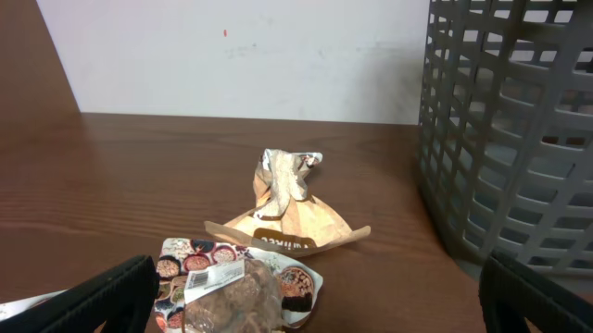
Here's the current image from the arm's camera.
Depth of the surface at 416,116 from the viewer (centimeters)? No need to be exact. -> 60
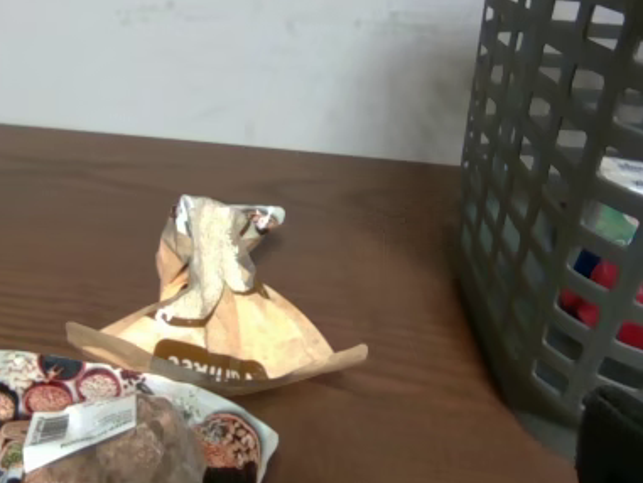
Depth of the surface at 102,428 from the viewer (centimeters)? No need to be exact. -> 23
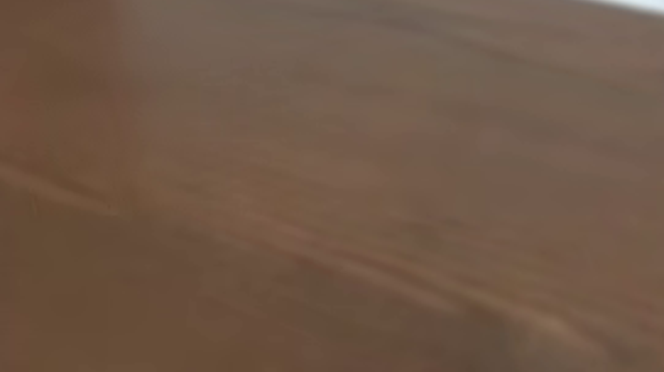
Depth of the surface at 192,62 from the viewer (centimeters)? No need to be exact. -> 50
